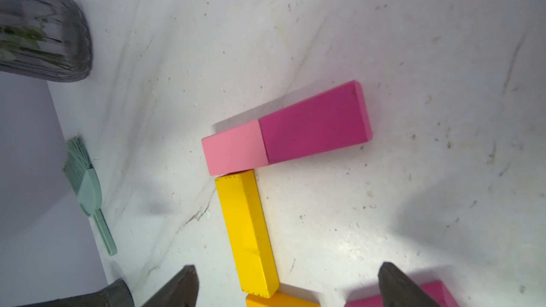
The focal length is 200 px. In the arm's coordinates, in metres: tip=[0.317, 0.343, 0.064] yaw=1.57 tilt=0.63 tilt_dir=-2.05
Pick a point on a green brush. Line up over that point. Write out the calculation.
Green brush: at (87, 189)
Spot straight below the gripper: (326, 230)
Offset right in the picture ≈ -0.430 m
Offset up in the picture ≈ -0.050 m, after correcting for the viewing angle (in raw pixels, the point is above the landing spot)
Picture right, in the arm's axes = (cos(yaw), sin(yaw)) = (cos(1.57), sin(1.57)) = (0.001, 1.000)
Picture up, in the arm's axes = (-sin(yaw), cos(yaw)) = (-1.000, 0.001)
Move = offset right · picture right + offset up · picture up = -0.430 · (0.001, 1.000) + (-0.050) · (-1.000, 0.001) = (0.050, -0.430) m
New position = tip + move = (0.317, 0.343) + (0.050, -0.430) = (0.367, -0.087) m
Distance to move = √(0.050² + (-0.430)²) = 0.433 m
Lined up to begin with (within 0.02 m)? 0.433 ≥ 0.02, so no
